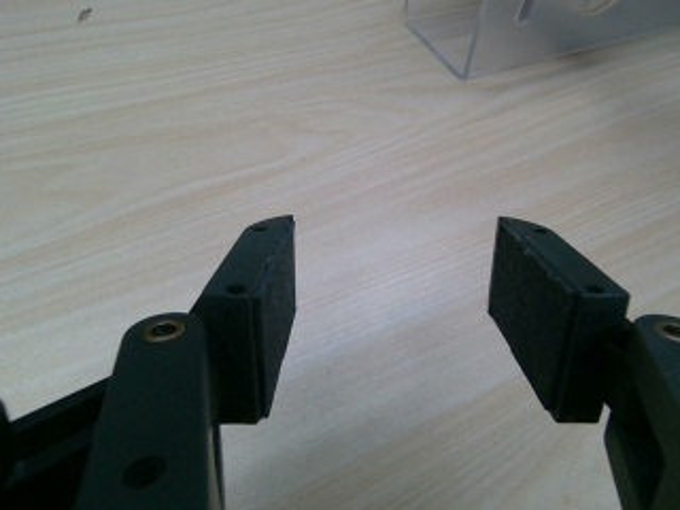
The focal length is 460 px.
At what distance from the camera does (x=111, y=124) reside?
0.694 ft

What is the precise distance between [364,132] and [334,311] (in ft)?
0.312

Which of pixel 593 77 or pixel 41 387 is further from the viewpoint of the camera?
pixel 593 77

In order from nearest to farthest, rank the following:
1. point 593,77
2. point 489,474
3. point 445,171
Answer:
point 489,474
point 445,171
point 593,77

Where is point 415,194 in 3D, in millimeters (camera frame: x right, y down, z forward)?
(32, -25, 193)

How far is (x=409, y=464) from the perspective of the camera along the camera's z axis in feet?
0.430

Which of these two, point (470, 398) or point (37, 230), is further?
point (37, 230)

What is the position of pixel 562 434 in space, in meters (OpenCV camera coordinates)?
(0.068, 0.055, 0.137)

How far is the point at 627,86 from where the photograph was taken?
0.248m

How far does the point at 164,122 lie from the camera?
21.4 centimetres

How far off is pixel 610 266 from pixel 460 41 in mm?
159

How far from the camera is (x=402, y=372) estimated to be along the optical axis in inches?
5.80

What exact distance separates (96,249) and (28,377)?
48 millimetres

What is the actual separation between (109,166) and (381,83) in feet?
0.442

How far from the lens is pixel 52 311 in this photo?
15.7cm

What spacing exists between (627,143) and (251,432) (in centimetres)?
21.5

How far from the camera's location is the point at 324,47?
0.837ft

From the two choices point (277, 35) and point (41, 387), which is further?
point (277, 35)

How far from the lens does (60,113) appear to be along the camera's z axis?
21.5 centimetres

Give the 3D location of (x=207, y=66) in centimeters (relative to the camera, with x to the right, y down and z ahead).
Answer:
(-6.8, -9.7, 24.0)

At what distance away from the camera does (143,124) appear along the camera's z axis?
0.696 ft

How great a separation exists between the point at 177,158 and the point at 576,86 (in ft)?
0.692

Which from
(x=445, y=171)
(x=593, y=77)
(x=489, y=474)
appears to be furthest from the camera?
(x=593, y=77)
